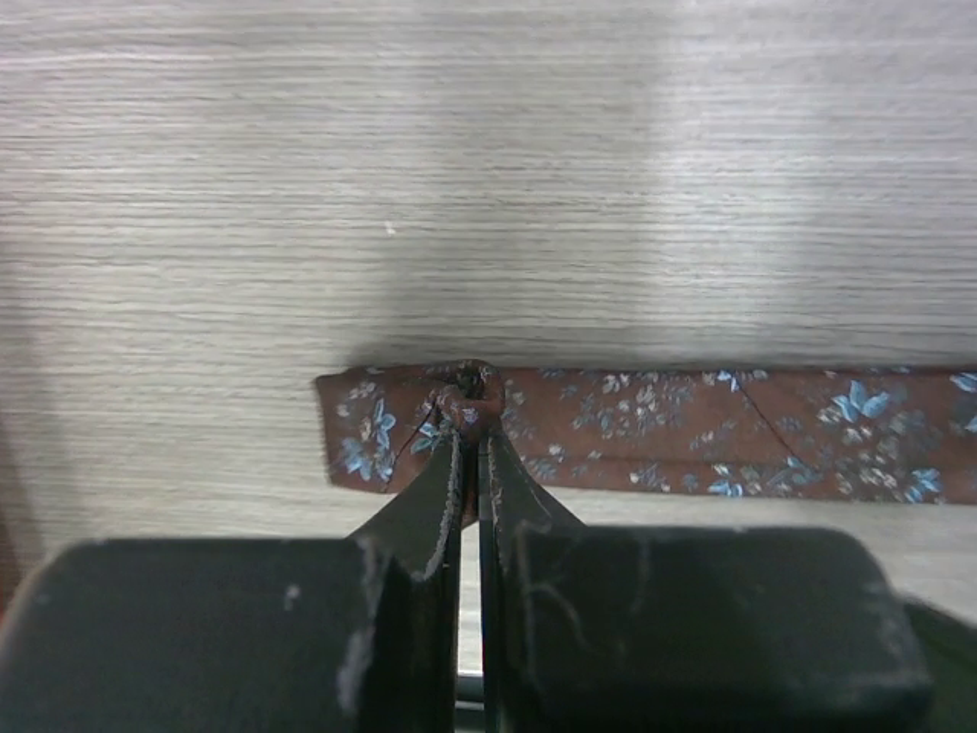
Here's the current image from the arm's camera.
1. How far off is the fabric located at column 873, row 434 from the hand's fingertips? Give it in inches. A rough figure will do. Answer in JSON.
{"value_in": 5}
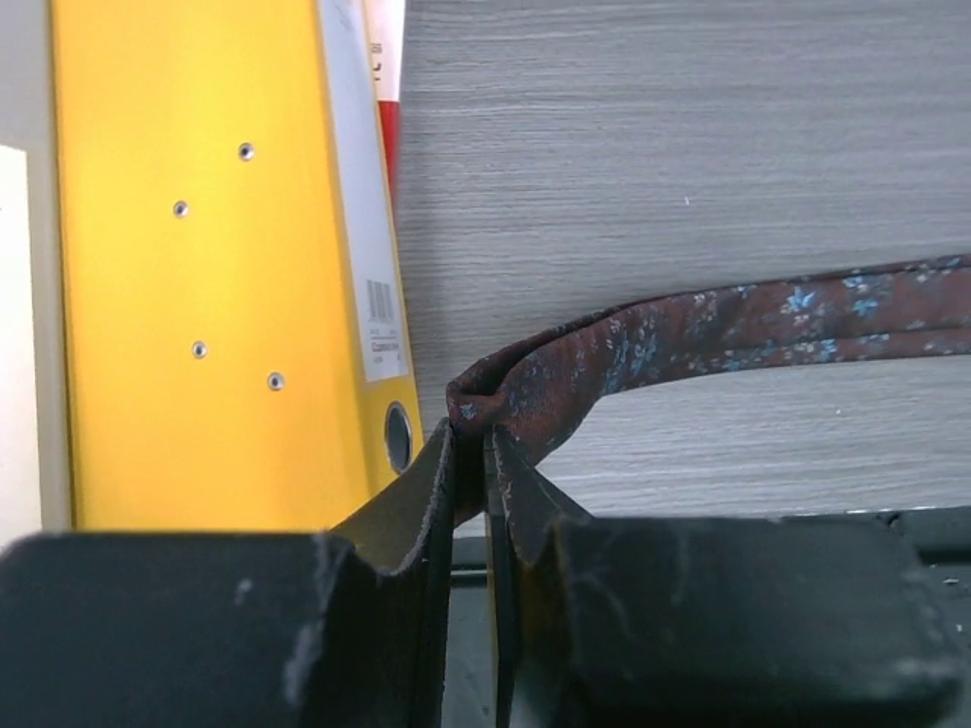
2. How far off is the fabric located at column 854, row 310 from the hand's fingertips? Give it in inches. A rough figure will do. Answer in JSON.
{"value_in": 10}
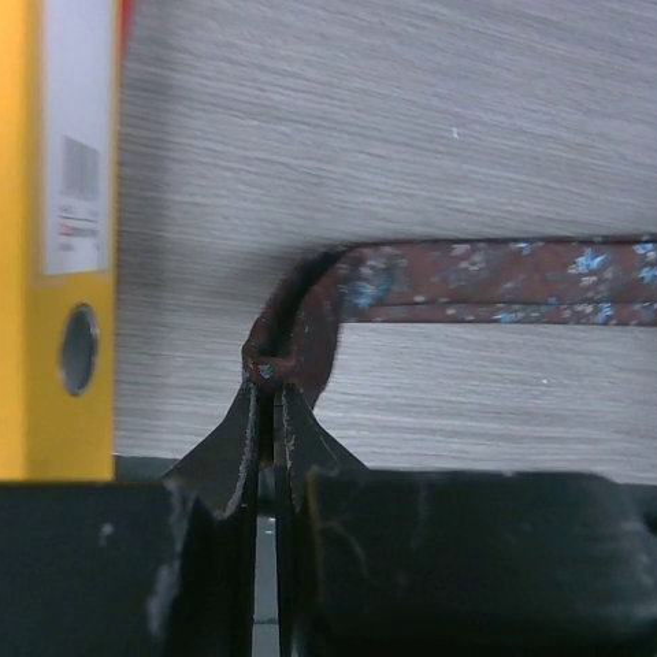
3. How far off is the white barcode label located at column 80, row 62 from the hand's fingertips? Give it in inches. A rough figure will do. Answer in JSON.
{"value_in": 4}
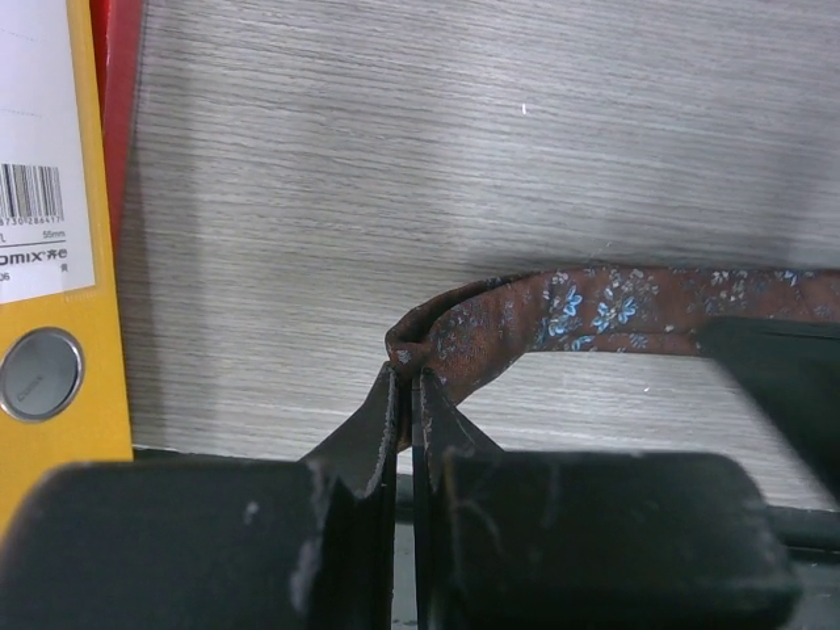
4. How far off is the white barcode label located at column 30, row 189 from the hand's fingertips? Give it in inches. A rough figure will do. Answer in JSON.
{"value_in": 5}
